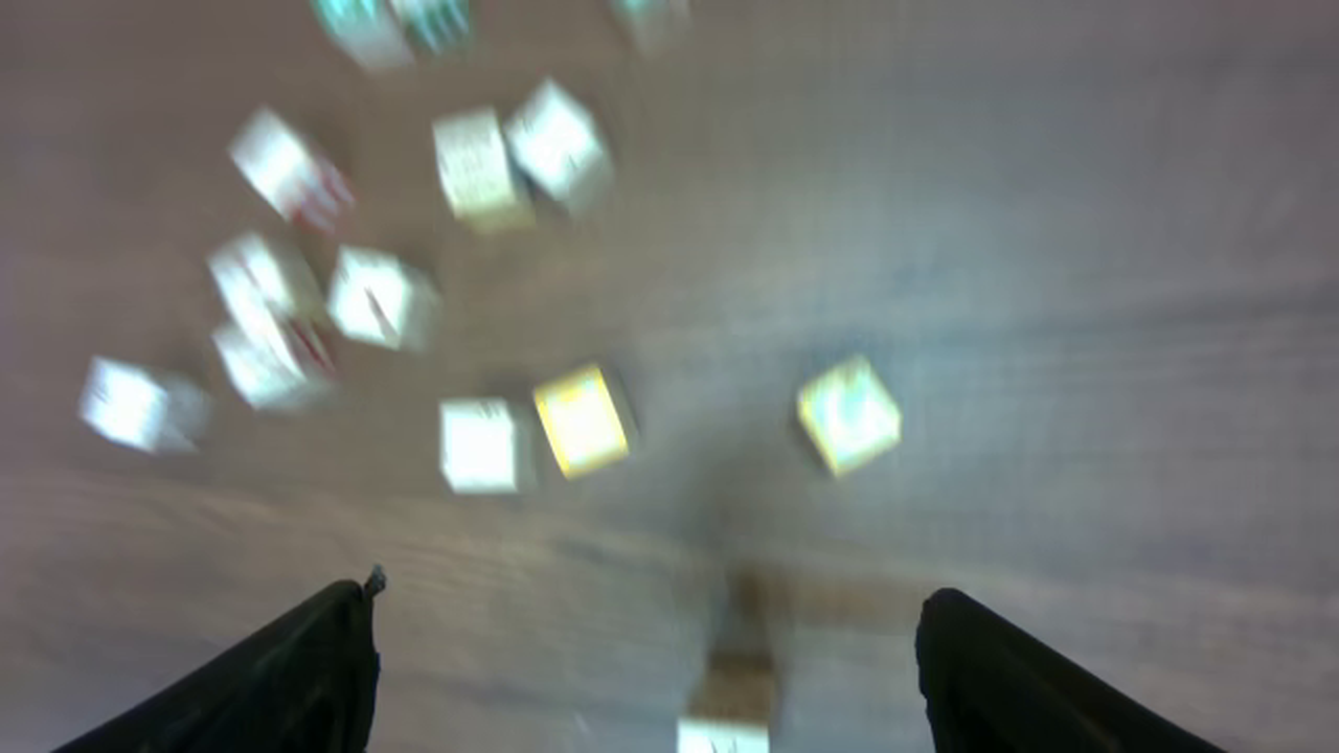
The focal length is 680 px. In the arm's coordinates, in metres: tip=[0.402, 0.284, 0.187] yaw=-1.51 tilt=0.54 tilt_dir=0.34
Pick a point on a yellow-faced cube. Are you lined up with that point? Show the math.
Yellow-faced cube: pixel (848, 408)
Going straight down, the gripper lands at: (740, 496)
Offset right in the picture ≈ 0.042 m
Offset up in the picture ≈ 0.036 m
Picture right, in the arm's axes = (cos(yaw), sin(yaw)) = (cos(-1.51), sin(-1.51)) = (0.061, -0.998)
Picture up, in the arm's axes = (-sin(yaw), cos(yaw)) = (0.998, 0.061)
Move = offset right × picture right + offset up × picture up = 0.042 × (0.061, -0.998) + 0.036 × (0.998, 0.061) = (0.038, -0.040) m
New position = tip + move = (0.402, 0.284) + (0.038, -0.040) = (0.440, 0.244) m
Distance to move = √(0.038² + (-0.040)²) = 0.055 m
Lined up (within 0.02 m)? 0.055 ≥ 0.02, so no
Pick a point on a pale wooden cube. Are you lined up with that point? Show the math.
Pale wooden cube: pixel (141, 404)
Going straight down, the gripper lands at: (740, 496)
Offset right in the picture ≈ -0.281 m
Offset up in the picture ≈ 0.038 m
Picture right, in the arm's axes = (cos(yaw), sin(yaw)) = (cos(-1.51), sin(-1.51)) = (0.061, -0.998)
Picture up, in the arm's axes = (-sin(yaw), cos(yaw)) = (0.998, 0.061)
Move = offset right × picture right + offset up × picture up = -0.281 × (0.061, -0.998) + 0.038 × (0.998, 0.061) = (0.021, 0.283) m
New position = tip + move = (0.402, 0.284) + (0.021, 0.283) = (0.423, 0.567) m
Distance to move = √(0.021² + 0.283²) = 0.284 m
Lined up (within 0.02 m)? 0.284 ≥ 0.02, so no
